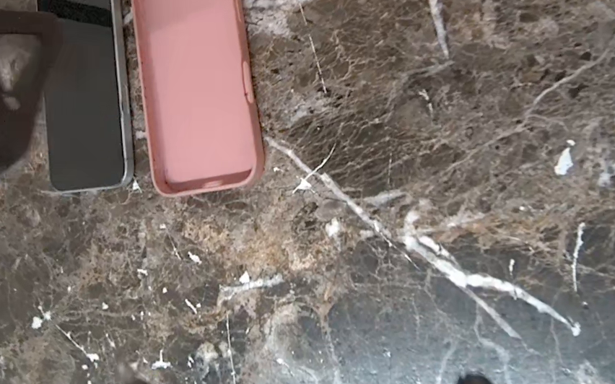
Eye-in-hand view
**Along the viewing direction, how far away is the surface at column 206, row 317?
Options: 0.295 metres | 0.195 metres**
0.295 metres

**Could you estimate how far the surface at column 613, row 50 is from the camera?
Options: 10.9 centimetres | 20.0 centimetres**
20.0 centimetres

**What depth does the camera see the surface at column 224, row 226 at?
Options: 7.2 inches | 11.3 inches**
11.3 inches

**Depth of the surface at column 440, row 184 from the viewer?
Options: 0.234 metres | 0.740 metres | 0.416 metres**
0.234 metres

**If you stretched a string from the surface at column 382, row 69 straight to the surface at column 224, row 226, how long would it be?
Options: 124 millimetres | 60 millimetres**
124 millimetres

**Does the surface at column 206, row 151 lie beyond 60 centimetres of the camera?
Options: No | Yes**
No

